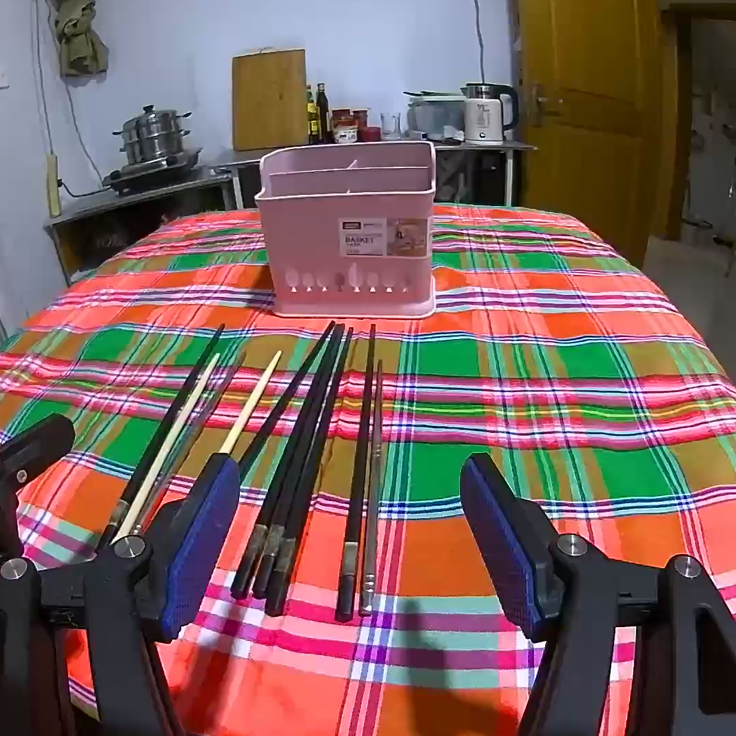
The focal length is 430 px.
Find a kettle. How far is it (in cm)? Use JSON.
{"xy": [485, 126], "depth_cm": 131.8}
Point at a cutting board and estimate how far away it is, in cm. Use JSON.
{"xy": [267, 83], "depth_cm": 149.2}
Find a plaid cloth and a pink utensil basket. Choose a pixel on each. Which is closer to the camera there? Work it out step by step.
Plaid cloth: pixel (554, 360), depth ~ 29.0 cm
Pink utensil basket: pixel (347, 213), depth ~ 32.2 cm
Depths: 29.0 < 32.2
Answer: plaid cloth
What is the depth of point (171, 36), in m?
1.337
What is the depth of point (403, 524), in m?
0.195
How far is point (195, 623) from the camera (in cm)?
15.3
